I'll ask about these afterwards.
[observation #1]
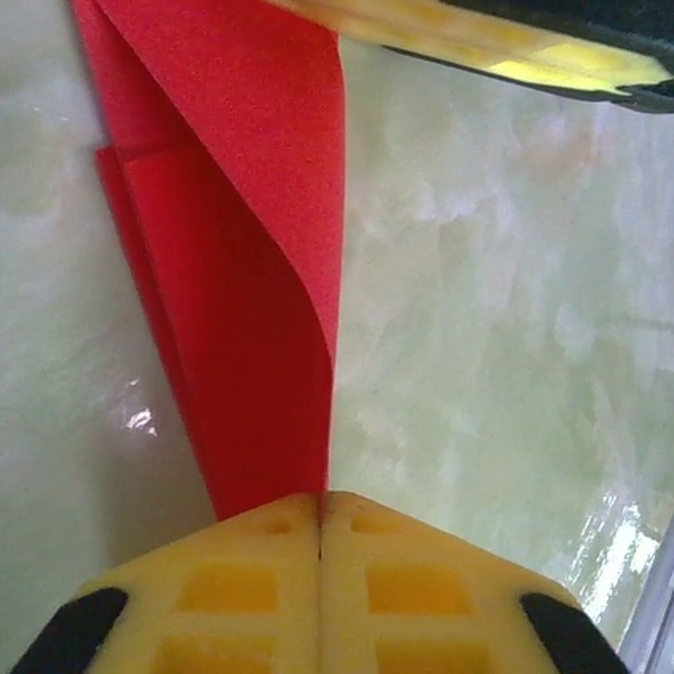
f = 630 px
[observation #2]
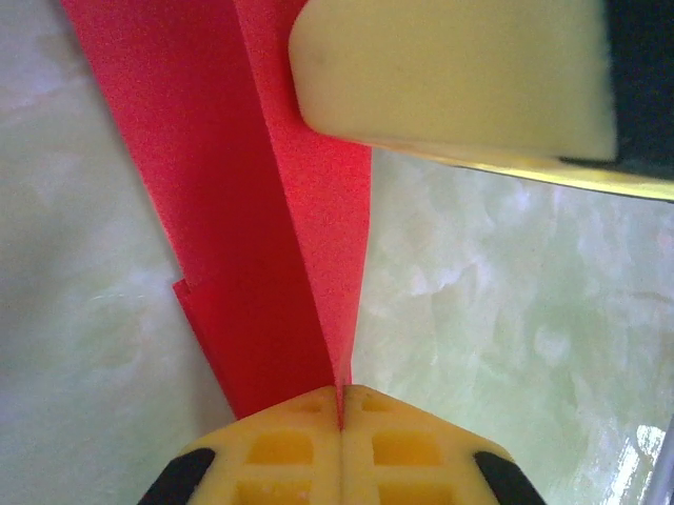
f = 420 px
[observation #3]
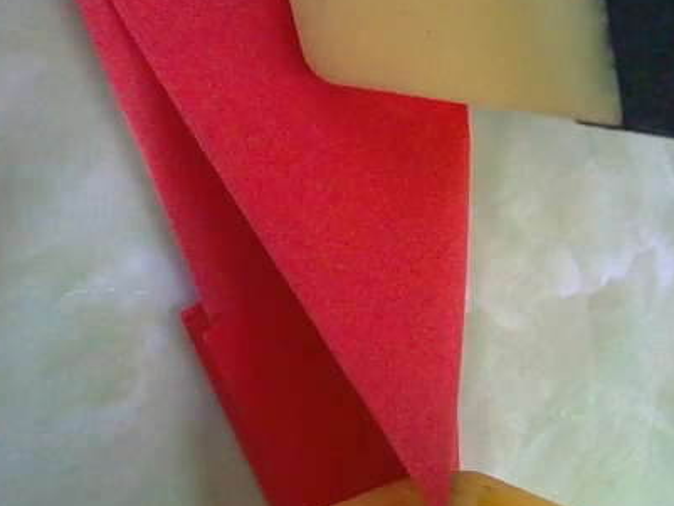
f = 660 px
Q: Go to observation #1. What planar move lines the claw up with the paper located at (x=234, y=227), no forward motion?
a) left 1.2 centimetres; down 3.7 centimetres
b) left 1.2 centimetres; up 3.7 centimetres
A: b
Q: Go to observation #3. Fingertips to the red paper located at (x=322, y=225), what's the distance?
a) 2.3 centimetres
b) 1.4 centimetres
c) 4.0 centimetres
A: c
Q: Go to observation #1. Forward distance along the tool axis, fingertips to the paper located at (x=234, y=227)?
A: 1.2 centimetres
